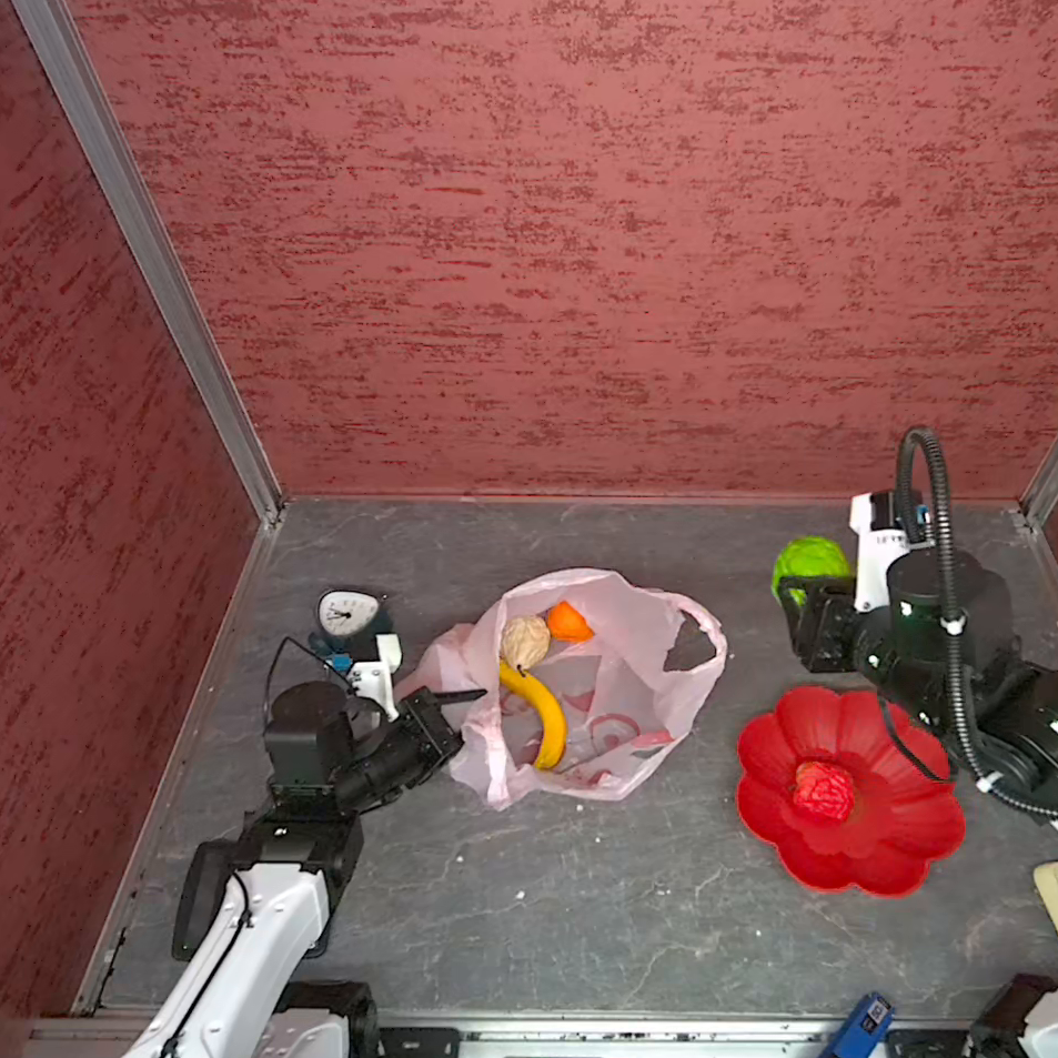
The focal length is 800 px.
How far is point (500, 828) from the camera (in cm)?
90.9
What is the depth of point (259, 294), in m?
1.009
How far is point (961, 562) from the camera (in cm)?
51.0
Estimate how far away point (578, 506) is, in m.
1.242
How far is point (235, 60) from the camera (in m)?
0.802
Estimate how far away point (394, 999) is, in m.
0.797
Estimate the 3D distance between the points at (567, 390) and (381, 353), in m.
0.252
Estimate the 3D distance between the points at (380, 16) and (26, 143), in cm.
36.1
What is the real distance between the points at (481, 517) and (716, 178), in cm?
58.0
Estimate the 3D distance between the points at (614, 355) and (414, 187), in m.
0.311
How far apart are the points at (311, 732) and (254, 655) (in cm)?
51.3
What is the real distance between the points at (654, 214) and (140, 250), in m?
0.599
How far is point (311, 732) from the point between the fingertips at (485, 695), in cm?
22.3
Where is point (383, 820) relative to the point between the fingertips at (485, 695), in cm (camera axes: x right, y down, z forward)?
-13.1, 15.5, 9.3
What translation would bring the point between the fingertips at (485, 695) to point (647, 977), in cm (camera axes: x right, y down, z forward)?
16.4, 28.5, -0.1
